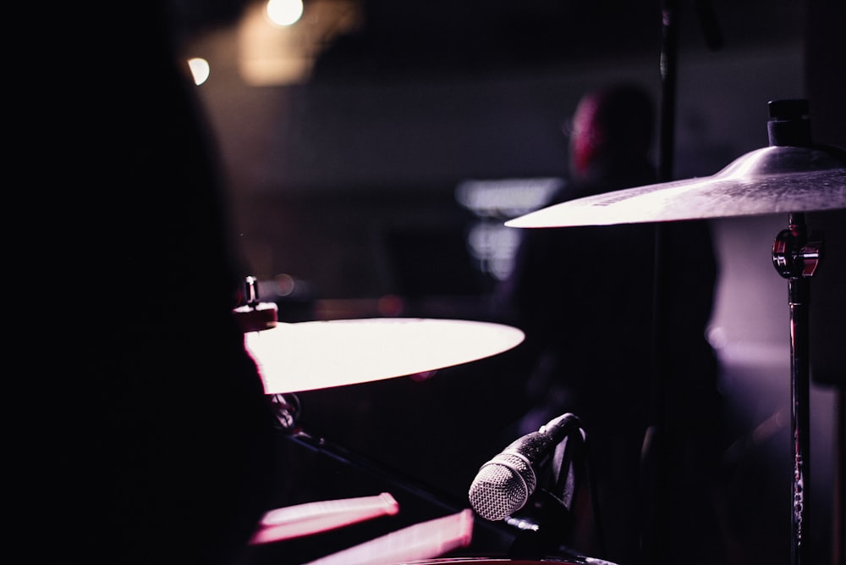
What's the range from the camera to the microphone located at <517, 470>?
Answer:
82cm
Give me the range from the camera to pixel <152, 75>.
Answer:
73cm
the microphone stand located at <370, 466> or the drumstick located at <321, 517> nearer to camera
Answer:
the microphone stand
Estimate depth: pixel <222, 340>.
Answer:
75cm
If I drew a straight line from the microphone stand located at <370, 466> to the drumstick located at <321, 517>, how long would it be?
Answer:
18cm
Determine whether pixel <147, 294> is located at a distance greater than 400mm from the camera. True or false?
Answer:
true
